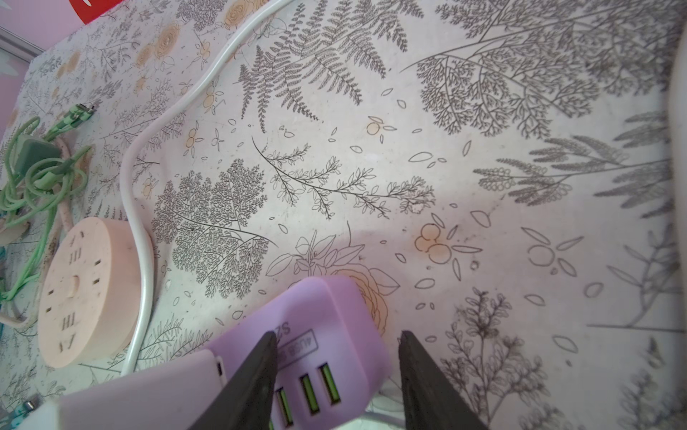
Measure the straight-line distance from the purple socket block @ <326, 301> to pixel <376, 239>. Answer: 4.2cm.
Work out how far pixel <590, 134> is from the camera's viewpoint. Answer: 9.6cm.
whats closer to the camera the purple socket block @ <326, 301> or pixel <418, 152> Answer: The purple socket block @ <326, 301>.
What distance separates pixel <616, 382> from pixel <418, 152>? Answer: 10.5cm.
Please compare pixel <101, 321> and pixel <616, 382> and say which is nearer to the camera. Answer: Pixel <616, 382>.
